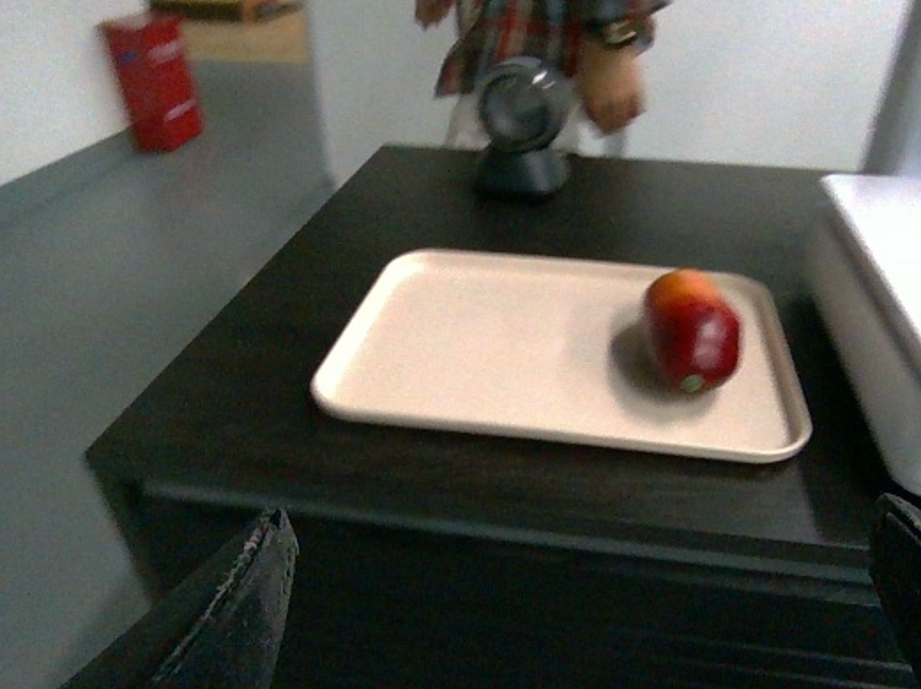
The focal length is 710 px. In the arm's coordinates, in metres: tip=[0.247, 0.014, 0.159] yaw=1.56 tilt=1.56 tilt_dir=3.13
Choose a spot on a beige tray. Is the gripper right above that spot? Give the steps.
Beige tray: pixel (465, 334)
Going straight down, the gripper lands: below the picture
Error right in the picture ≈ -0.038 m
Error up in the picture ≈ 0.379 m
Picture right, in the arm's axes = (cos(yaw), sin(yaw)) = (cos(1.56), sin(1.56)) = (0.011, 1.000)
Picture up, in the arm's axes = (-sin(yaw), cos(yaw)) = (-1.000, 0.011)
Move = error right × picture right + error up × picture up = -0.038 × (0.011, 1.000) + 0.379 × (-1.000, 0.011) = (-0.379, -0.034) m
Target = tip + move = (0.247, 0.014) + (-0.379, -0.034) = (-0.132, -0.020) m
Distance to move = √((-0.379)² + (-0.034)²) = 0.381 m
Lined up (within 0.02 m)? 0.381 ≥ 0.02, so no
